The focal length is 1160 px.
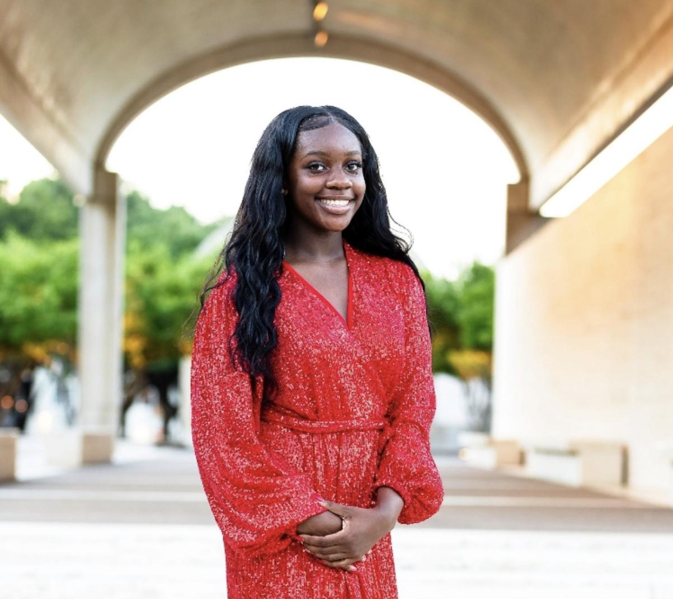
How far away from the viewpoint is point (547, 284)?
70.8 feet

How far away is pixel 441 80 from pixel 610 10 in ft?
27.2

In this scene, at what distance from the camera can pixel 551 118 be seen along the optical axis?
66.2 ft

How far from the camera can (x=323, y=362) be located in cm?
246

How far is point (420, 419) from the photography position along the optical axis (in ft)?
8.34

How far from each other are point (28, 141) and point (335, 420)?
16.4 meters

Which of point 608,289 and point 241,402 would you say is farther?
point 608,289

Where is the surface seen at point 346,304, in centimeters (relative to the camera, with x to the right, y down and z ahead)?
(2, 1, 258)

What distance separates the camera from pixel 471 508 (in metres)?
11.3

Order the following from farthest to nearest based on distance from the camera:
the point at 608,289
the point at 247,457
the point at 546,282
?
the point at 546,282, the point at 608,289, the point at 247,457

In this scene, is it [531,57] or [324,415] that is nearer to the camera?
[324,415]

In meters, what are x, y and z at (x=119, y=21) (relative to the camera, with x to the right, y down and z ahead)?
(-3.38, -4.35, 18.16)

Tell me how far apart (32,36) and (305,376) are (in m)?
14.5

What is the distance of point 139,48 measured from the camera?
2009cm

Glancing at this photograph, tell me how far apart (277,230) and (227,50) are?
20.5m

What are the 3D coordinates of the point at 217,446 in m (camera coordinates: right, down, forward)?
(-0.25, 0.31, 2.42)

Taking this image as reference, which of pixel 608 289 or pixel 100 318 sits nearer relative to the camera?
pixel 608 289

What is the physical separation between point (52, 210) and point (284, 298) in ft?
161

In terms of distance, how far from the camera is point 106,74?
65.8ft

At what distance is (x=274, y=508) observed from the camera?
7.72 feet

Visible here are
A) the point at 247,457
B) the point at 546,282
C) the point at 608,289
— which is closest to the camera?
the point at 247,457

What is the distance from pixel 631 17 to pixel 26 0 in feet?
24.9

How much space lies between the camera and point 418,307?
2645 mm
